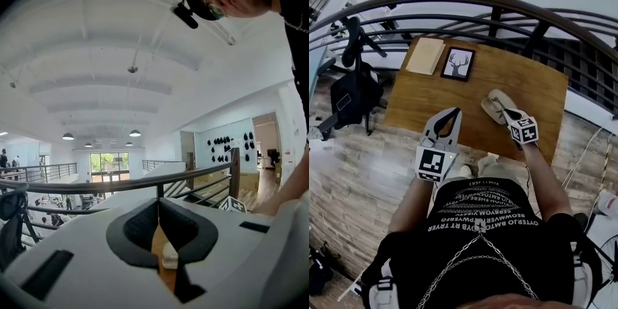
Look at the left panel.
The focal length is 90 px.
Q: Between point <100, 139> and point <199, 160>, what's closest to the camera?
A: Point <199, 160> is nearer the lens.
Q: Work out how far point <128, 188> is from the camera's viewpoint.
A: It's roughly 0.67 m from the lens.
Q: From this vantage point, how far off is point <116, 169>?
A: About 6.47 m from the camera.
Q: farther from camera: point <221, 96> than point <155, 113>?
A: no
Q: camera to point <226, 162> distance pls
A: Approximately 3.08 m.
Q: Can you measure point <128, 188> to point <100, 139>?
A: The distance is about 6.12 m.
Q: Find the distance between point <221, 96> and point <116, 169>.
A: That's roughly 6.95 m.
